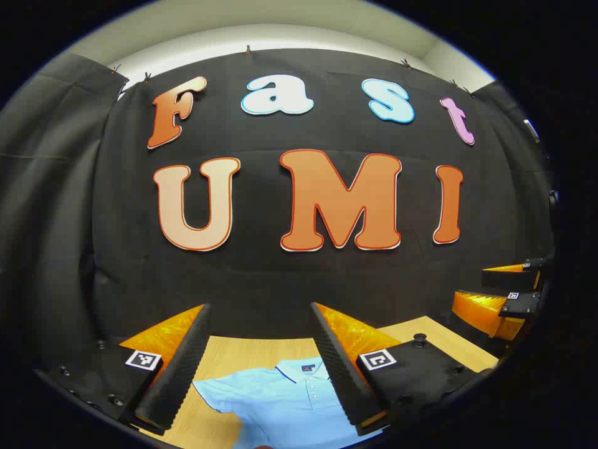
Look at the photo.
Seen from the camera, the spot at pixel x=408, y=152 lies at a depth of 21.9 in.
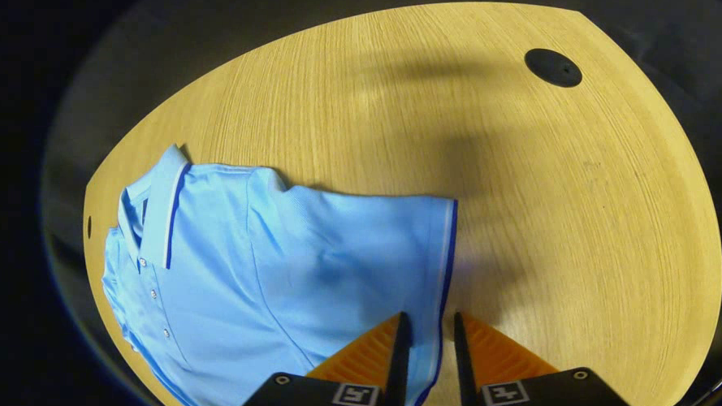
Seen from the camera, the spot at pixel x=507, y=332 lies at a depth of 4.3 in.
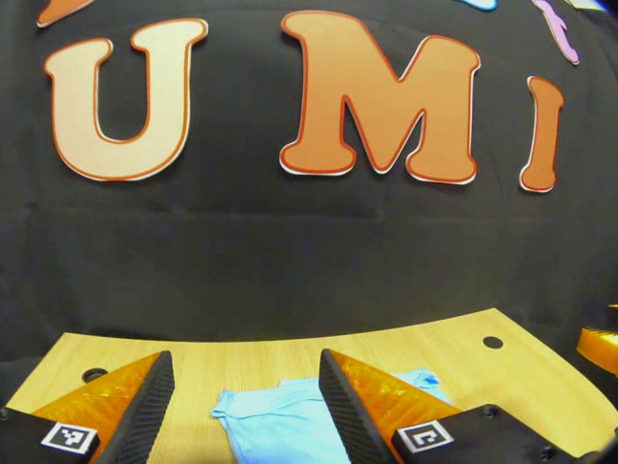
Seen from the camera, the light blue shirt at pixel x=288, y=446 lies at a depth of 13.2 in.
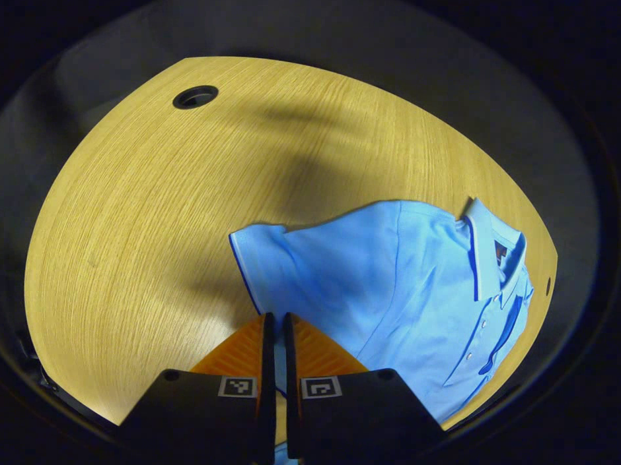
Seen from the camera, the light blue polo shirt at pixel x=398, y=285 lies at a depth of 6.4 in.
